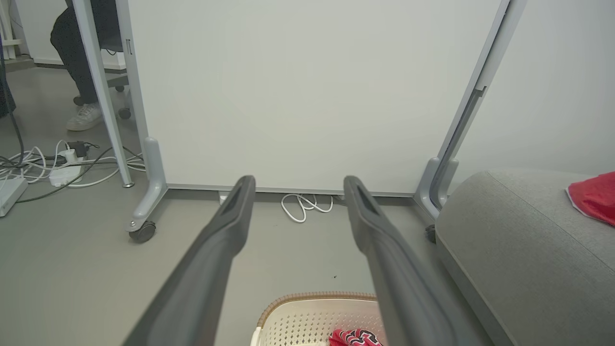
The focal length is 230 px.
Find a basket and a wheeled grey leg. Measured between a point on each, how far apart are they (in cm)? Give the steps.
Basket: pixel (300, 320), depth ≈ 43.5 cm
Wheeled grey leg: pixel (141, 228), depth ≈ 63.1 cm
Offset across the image ≈ 45.5 cm
Depth offset = 63.1 - 43.5 = 19.6 cm
Distance = √(offset across the image² + depth offset²) = √(45.5² + 19.6²) = 49.5 cm
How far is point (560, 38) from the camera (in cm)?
64.9
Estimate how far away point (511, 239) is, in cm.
44.5
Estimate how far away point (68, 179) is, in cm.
81.0
